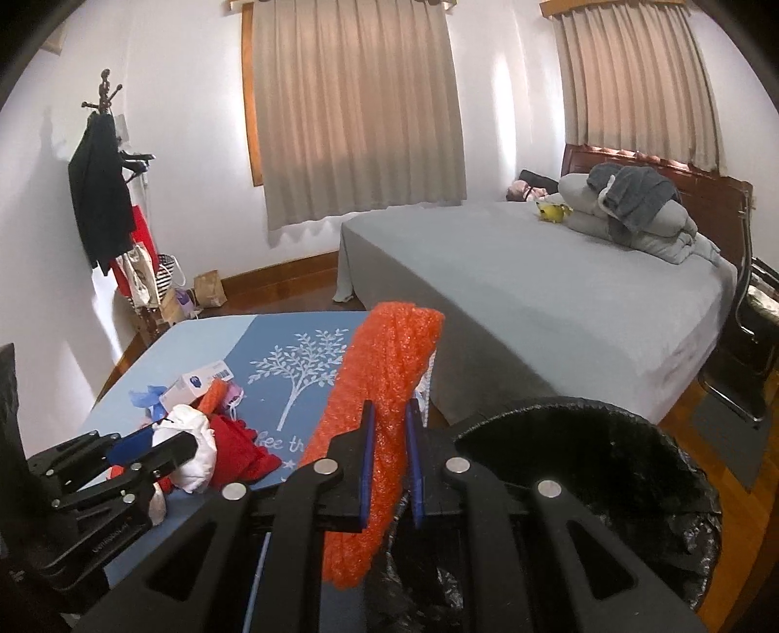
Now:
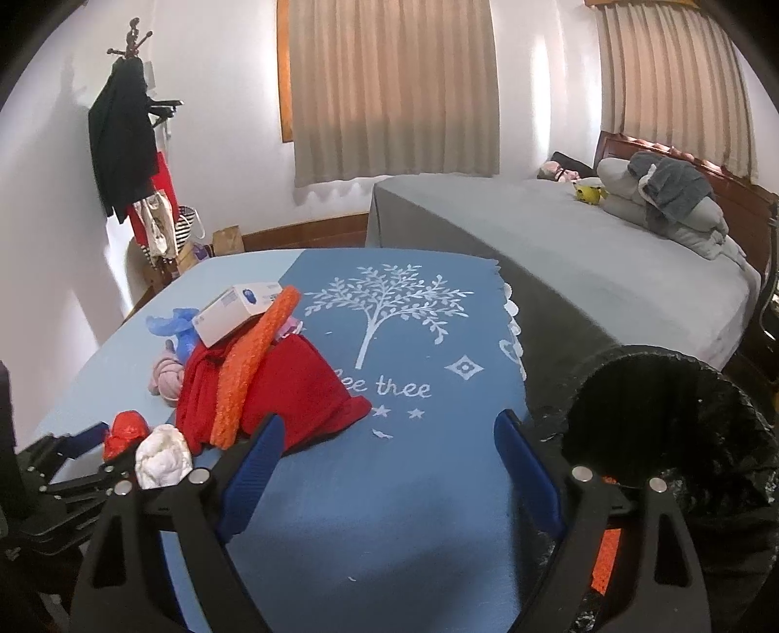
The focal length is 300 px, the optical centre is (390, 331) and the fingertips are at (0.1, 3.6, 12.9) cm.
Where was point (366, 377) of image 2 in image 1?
[283, 437]
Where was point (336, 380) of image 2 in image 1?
[246, 446]
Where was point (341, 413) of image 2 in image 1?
[254, 467]
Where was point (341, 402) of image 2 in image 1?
[253, 461]
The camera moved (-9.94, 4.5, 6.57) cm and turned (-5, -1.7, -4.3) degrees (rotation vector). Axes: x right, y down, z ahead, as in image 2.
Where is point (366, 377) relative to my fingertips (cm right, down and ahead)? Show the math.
Match in image 1: (283, 437)
Lens distortion: too large to triangulate
Depth by eye: about 25.8 cm
Right of the camera = (x - centre x) * depth / focal length = (366 - 390) * 25.8 / 300 = -2.1 cm
Down from the camera = (y - centre y) * depth / focal length = (377 - 331) * 25.8 / 300 = 4.0 cm
From the fingertips = (right, down, depth) - fingertips = (-2.1, 4.0, 25.8) - (0.1, 3.6, 12.9) = (-2.2, 0.4, 12.9) cm
Between the fingers? no
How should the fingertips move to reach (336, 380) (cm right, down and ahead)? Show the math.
Match in image 1: (246, 446)
Lens distortion: too large to triangulate
Depth by eye: about 19.2 cm
Right of the camera = (x - centre x) * depth / focal length = (336 - 390) * 19.2 / 300 = -3.5 cm
Down from the camera = (y - centre y) * depth / focal length = (380 - 331) * 19.2 / 300 = 3.1 cm
From the fingertips = (right, down, depth) - fingertips = (-3.5, 3.1, 19.2) - (0.1, 3.6, 12.9) = (-3.6, -0.5, 6.3) cm
Between the fingers? no
